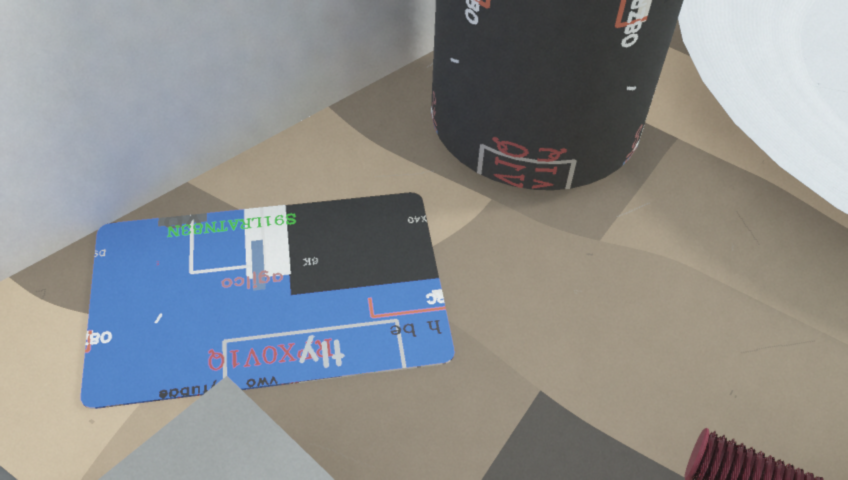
So how far away from us is the card at pixel (262,299) in this picture? I need it in millimeters. Answer: around 209 mm
Depth to the spot at (726,240), please. I need it in millimeters. Answer: around 225 mm
dist the card at pixel (262,299) to the spot at (450,17)? I need it in millimeters. Answer: around 82 mm
what depth is the spot at (636,58) at
I need it in millimeters. Answer: around 197 mm
What is the depth value of the spot at (262,68)? I need it in millimeters. Answer: around 225 mm
How far away does the spot at (201,360) sit from the point where this was shot? I need it in millimeters. Answer: around 198 mm
